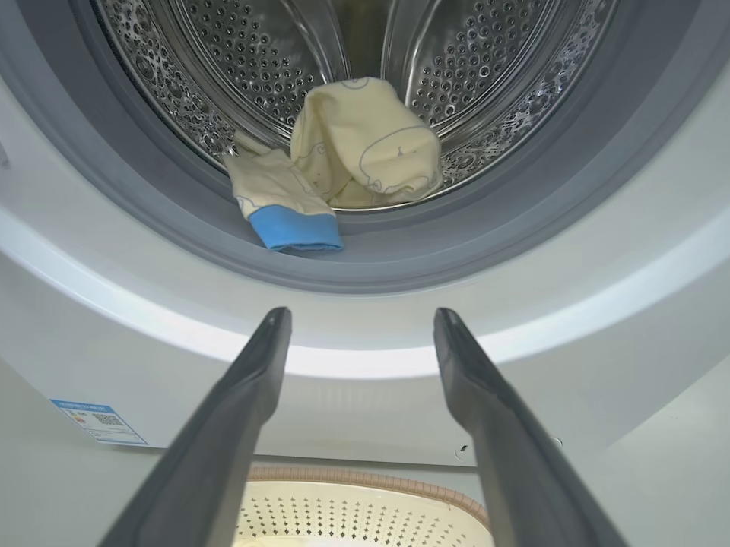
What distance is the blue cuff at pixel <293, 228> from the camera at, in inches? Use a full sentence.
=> The distance between the lens and the blue cuff at pixel <293, 228> is 9.4 inches.
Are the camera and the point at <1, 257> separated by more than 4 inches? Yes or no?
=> yes
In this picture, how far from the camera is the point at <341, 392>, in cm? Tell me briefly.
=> The depth of the point at <341, 392> is 30.9 centimetres.
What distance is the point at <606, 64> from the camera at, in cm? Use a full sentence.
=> From the viewpoint of this photo, the point at <606, 64> is 19.2 centimetres away.
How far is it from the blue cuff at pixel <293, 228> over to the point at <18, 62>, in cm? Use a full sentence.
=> The point at <18, 62> lies at a distance from the blue cuff at pixel <293, 228> of about 15.0 centimetres.
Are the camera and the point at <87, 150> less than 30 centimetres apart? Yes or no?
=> yes
